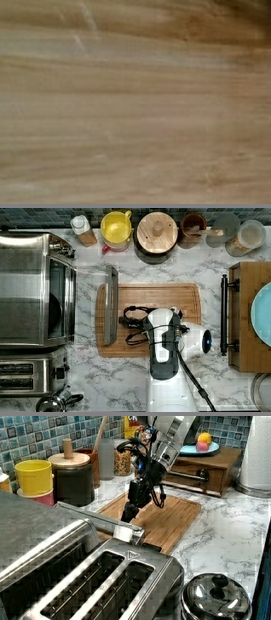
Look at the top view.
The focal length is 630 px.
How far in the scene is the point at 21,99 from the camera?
0.150 meters

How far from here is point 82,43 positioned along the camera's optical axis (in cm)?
15.9

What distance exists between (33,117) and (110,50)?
0.027 metres

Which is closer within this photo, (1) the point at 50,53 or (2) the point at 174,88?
(1) the point at 50,53

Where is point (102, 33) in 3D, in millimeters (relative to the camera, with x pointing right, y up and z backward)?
(-8, 17, -163)

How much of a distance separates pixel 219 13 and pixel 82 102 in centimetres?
5.4

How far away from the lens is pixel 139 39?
0.170 meters

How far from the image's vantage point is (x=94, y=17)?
0.162 meters

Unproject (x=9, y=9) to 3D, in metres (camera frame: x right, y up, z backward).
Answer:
(-0.028, 0.021, -0.148)

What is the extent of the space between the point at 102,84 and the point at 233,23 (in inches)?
1.99

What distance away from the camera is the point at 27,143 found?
0.151m

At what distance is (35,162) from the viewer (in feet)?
0.499

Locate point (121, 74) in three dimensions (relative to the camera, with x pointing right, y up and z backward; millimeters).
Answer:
(-4, 7, -166)

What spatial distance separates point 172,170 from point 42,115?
43 millimetres

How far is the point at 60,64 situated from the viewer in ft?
0.511

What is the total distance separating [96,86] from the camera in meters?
0.162

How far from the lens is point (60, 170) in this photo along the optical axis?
15.6 centimetres

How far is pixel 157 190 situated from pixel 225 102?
1.40 inches

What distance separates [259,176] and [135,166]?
0.050 meters
